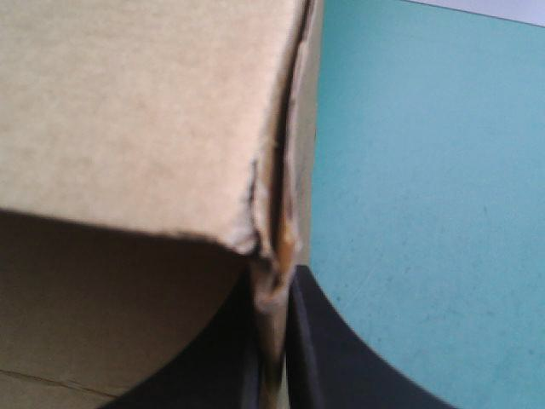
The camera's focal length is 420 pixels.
For the point at x=381, y=76 and the point at x=388, y=240, which is farther from the camera?
A. the point at x=381, y=76
B. the point at x=388, y=240
A. the point at x=381, y=76
Distance from camera: which is greater, the point at x=385, y=21 or the point at x=364, y=111?
A. the point at x=364, y=111
B. the point at x=385, y=21
B. the point at x=385, y=21
I need the actual distance from the point at x=520, y=361 to the point at x=381, y=76, not the on-screen one.
A. 9.4 in
B. 15.2 in
A. 9.4 in
What's the camera depth reading for the point at x=520, y=361?
A. 15.4 in
B. 9.2 in
B. 9.2 in
Depth check: which is nearer the camera, the point at x=269, y=285 or the point at x=345, y=38?
A. the point at x=345, y=38
B. the point at x=269, y=285
B. the point at x=269, y=285
Length of the straight line joining the point at x=388, y=240 and the point at x=269, y=285?
A. 8.1 in
B. 12.8 in
C. 31.6 in
D. 20.1 in
A. 8.1 in
